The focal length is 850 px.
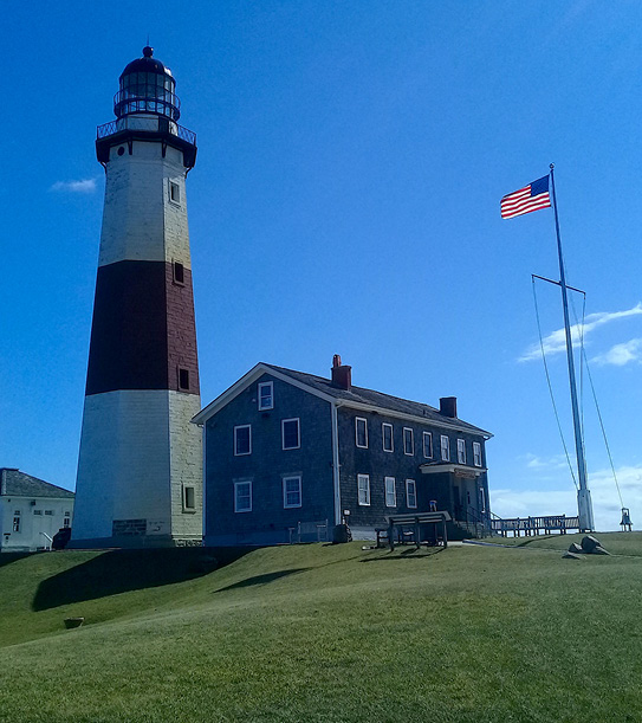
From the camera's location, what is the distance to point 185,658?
41.9ft

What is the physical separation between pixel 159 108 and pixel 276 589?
98.5ft

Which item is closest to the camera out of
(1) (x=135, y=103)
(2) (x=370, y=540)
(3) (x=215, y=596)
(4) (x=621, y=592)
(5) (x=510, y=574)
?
(4) (x=621, y=592)

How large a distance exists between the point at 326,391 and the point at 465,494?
11.2m

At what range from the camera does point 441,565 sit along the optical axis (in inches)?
906

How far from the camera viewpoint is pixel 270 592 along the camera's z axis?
2209 centimetres

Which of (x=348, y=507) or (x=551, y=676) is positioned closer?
(x=551, y=676)

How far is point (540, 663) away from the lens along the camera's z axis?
12.0 m

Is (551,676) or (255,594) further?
(255,594)

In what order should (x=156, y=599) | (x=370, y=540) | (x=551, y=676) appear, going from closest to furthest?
(x=551, y=676) < (x=156, y=599) < (x=370, y=540)

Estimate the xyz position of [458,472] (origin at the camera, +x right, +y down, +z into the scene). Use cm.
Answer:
(672, 545, 4172)

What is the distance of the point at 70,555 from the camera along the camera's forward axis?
35.6 metres

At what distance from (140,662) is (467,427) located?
3584 centimetres

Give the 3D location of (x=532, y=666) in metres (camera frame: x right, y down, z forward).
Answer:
(2.95, 4.25, 11.85)

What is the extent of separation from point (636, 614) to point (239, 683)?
679cm

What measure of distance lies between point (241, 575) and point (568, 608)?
16079mm

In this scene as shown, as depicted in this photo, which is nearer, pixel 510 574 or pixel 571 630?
pixel 571 630

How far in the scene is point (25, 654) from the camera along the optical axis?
48.9ft

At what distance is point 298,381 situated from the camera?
36.7 m

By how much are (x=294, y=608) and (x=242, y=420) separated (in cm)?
2275

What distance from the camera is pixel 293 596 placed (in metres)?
18.7

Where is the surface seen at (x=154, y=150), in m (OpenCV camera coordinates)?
(-8.37, -10.57, 42.72)

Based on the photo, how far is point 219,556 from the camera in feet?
112
